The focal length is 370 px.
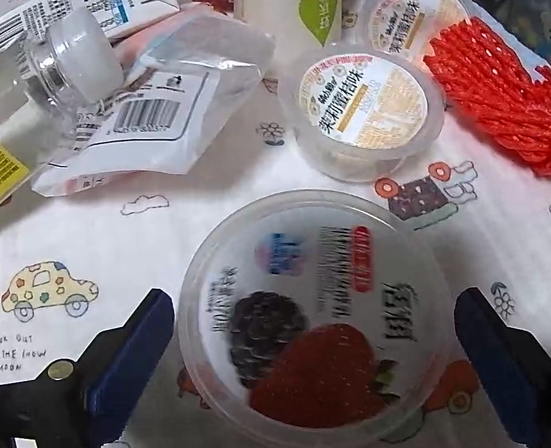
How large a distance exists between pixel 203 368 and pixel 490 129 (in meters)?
0.158

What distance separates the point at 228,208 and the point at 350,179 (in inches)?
2.05

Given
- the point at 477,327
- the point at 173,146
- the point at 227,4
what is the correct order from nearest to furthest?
the point at 477,327
the point at 173,146
the point at 227,4

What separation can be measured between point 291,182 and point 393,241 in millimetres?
54

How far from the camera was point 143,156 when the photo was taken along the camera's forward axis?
113mm

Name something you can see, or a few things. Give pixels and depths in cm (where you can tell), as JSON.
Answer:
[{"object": "berry-and-strawberry lid", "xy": [312, 323], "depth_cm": 11.1}, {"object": "clear wrapper", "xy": [166, 109]}, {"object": "carton", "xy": [88, 2]}]

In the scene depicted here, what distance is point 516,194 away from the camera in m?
0.153

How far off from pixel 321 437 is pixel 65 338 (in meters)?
0.101

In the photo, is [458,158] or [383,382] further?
[458,158]

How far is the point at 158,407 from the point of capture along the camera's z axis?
114mm

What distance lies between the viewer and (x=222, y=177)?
6.36 inches

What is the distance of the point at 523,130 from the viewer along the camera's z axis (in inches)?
5.50

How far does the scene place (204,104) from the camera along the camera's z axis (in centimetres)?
11.9

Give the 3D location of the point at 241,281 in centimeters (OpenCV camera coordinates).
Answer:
(-1.1, 1.8, 11.9)

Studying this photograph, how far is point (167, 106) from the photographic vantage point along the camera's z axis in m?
0.119

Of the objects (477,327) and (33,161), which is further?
(33,161)

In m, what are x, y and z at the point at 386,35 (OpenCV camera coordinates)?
(0.057, -0.098, 0.172)

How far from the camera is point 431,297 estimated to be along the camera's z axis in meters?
0.114
